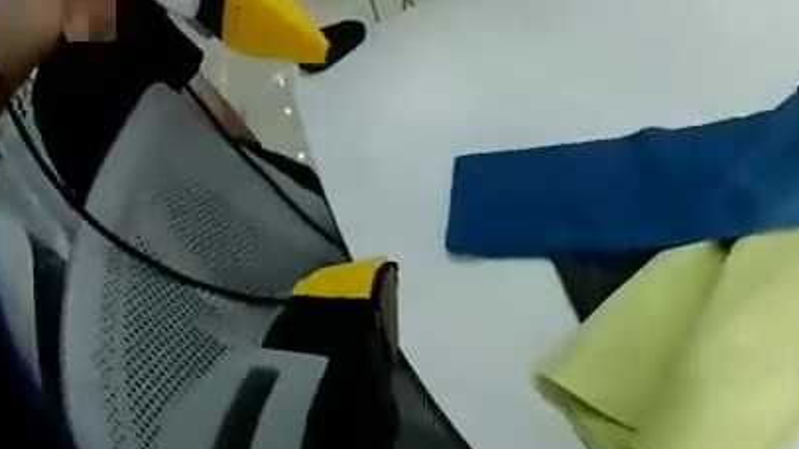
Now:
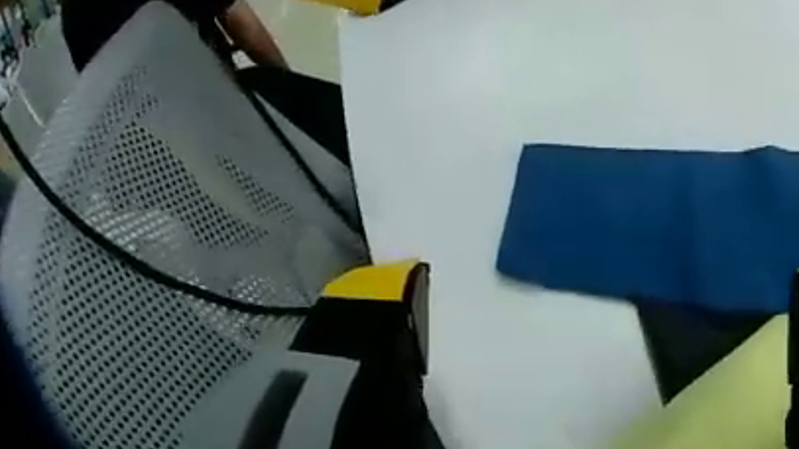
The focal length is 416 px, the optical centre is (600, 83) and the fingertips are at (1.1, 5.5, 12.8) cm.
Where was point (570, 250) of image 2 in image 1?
[499, 227]
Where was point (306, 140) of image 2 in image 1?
[289, 183]
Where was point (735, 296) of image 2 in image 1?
[629, 241]
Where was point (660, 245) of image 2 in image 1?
[568, 213]
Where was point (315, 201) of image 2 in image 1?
[303, 228]
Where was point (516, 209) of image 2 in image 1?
[455, 205]
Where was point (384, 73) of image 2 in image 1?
[341, 118]
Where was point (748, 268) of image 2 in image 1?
[639, 220]
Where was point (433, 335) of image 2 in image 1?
[400, 322]
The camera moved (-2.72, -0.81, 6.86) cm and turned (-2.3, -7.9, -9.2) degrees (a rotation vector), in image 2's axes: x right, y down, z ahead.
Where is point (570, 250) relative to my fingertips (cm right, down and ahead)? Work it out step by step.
In image 1: (499, 227)
Lens distortion: small
Corrected for the turn = (499, 227) rotated by (2.3, 7.9, 9.2) degrees = (539, 192)
Shift in y = 192 - 250 = -58 px
Pixels from centre = 192 - 83 = 109 px
Depth = (focal length · move down - pixels from centre · move ahead) / shift = (416 · (-0.81) - 109 · 6.86) / (-58) = (-336.96 - 747.74) / (-58) = -1084.7 / (-58) = 18.7 cm
Right of the camera ≈ -1.4 cm
Down from the camera ≈ 7.9 cm
From the fingertips = (right, down, depth) - fingertips = (-1.4, 7.9, 18.7) - (1.1, 5.5, 12.8) = (-2.5, 2.4, 5.9) cm
If I closed now, would that point be between the fingertips? no
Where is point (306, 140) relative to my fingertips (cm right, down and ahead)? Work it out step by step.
In image 1: (289, 183)
Lens distortion: too large to triangulate
Depth by eye ≈ 21.1 cm
Right of the camera ≈ -18.4 cm
Down from the camera ≈ 3.6 cm
From the fingertips = (right, down, depth) - fingertips = (-18.4, 3.6, 21.1) - (1.1, 5.5, 12.8) = (-19.5, -1.9, 8.3) cm
If I closed now, would that point be between the fingertips? no
